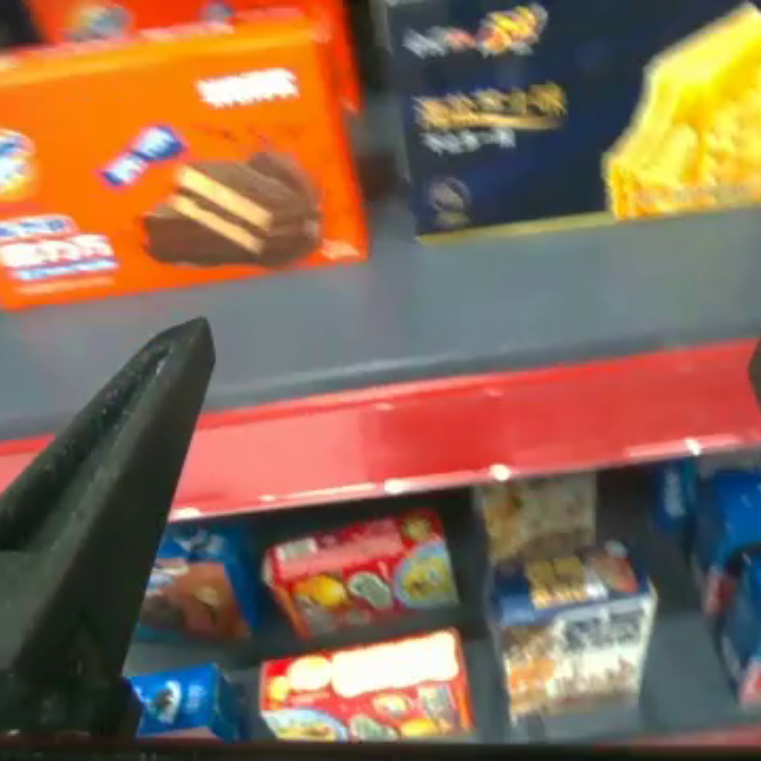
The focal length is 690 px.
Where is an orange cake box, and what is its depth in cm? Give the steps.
Location: (127, 165)
Edge pixels: (95, 42), (132, 293)
Apparent size = sqrt((132 - 95)^2 + (293 - 42)^2) = 254 px
True size ≈ 10.5 cm
Distance from the camera = focal length * true size / apparent size = 690 * 10.5 / 254 = 28.5 cm
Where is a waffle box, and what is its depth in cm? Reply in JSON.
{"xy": [592, 106], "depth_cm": 28.3}
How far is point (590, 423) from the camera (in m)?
0.26
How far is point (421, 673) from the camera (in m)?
0.51
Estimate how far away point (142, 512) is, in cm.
9.7
